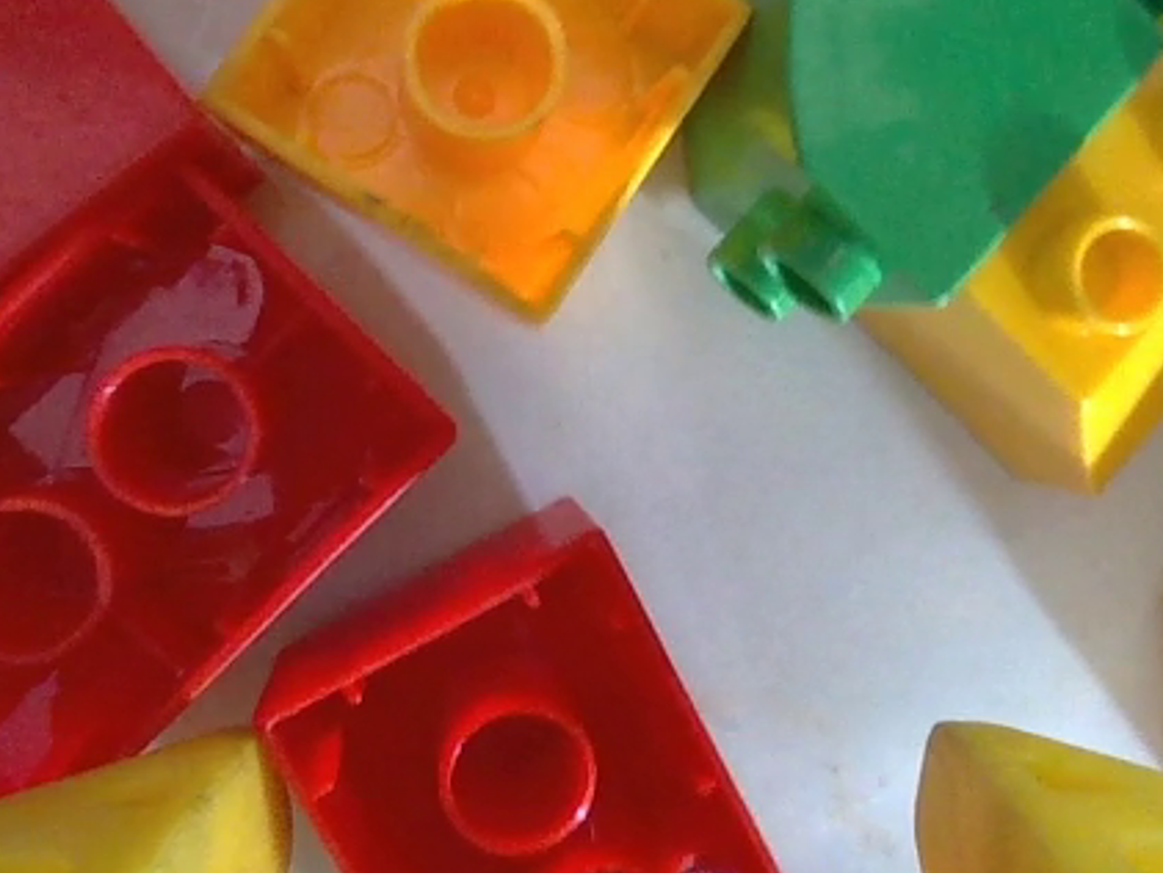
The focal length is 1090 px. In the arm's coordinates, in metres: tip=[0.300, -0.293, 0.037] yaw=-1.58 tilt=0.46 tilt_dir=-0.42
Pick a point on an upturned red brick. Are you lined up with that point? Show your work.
Upturned red brick: at (559, 824)
Where the gripper would land: (602, 780)
Error right in the picture ≈ -0.004 m
Error up in the picture ≈ -0.001 m
Picture right, in the arm's axes = (cos(yaw), sin(yaw)) = (cos(-1.58), sin(-1.58)) = (-0.009, -1.000)
Picture up, in the arm's axes = (-sin(yaw), cos(yaw)) = (1.000, -0.009)
Move = error right × picture right + error up × picture up = -0.004 × (-0.009, -1.000) + (-0.001) × (1.000, -0.009) = (-0.001, 0.004) m
New position = tip + move = (0.300, -0.293) + (-0.001, 0.004) = (0.299, -0.289) m
Length of the move = √((-0.001)² + 0.004²) = 0.004 m
Lined up (within 0.02 m)? 0.004 < 0.02, so yes
